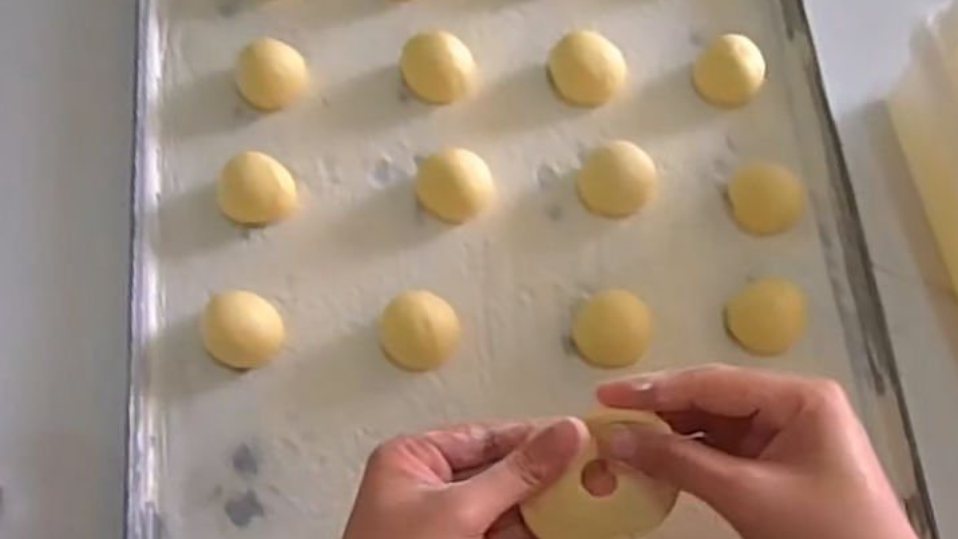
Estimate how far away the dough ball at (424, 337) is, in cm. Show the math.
Endpoints: (419, 290), (419, 374)
Actual span ≈ 4.6 cm
Apparent span = 374 − 290 = 84 px
Focal length ≈ 870 px
Depth = focal length × actual span / apparent span = 870 × 4.6 / 84 = 47.6 cm
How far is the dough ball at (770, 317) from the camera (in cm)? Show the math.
Endpoints: (724, 317), (807, 317)
Actual span ≈ 4.7 cm
Apparent span = 807 − 724 = 83 px
Depth = focal length × actual span / apparent span = 870 × 4.7 / 83 = 49.3 cm
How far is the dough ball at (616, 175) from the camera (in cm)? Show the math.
Endpoints: (576, 180), (657, 180)
Actual span ≈ 4.8 cm
Apparent span = 657 − 576 = 81 px
Depth = focal length × actual span / apparent span = 870 × 4.8 / 81 = 51.6 cm
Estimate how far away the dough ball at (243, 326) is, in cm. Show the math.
Endpoints: (201, 331), (286, 331)
Actual span ≈ 4.6 cm
Apparent span = 286 − 201 = 85 px
Depth = focal length × actual span / apparent span = 870 × 4.6 / 85 = 47.1 cm
